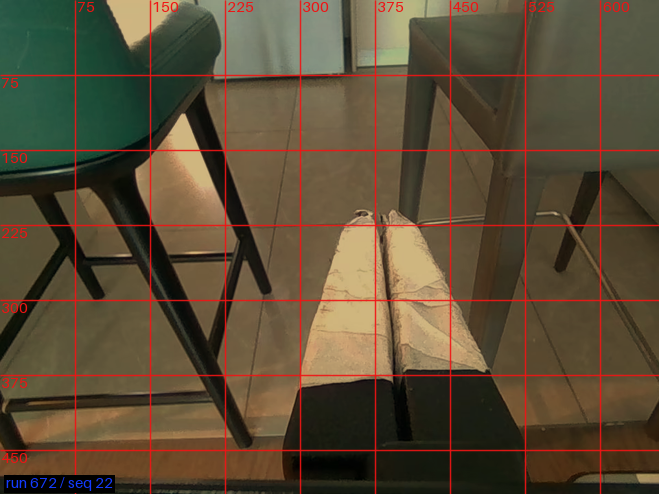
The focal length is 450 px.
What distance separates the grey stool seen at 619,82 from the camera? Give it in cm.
35.2
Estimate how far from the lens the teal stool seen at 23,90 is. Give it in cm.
36.2
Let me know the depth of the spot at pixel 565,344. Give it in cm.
88.8
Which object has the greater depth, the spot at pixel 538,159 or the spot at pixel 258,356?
spot at pixel 258,356
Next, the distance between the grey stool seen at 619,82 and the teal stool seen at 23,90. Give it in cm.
48.1
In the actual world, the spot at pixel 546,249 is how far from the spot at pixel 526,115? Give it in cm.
84.2
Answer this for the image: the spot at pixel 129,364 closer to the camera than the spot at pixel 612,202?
yes
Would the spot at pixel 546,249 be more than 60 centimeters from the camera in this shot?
yes
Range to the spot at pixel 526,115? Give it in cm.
36.8
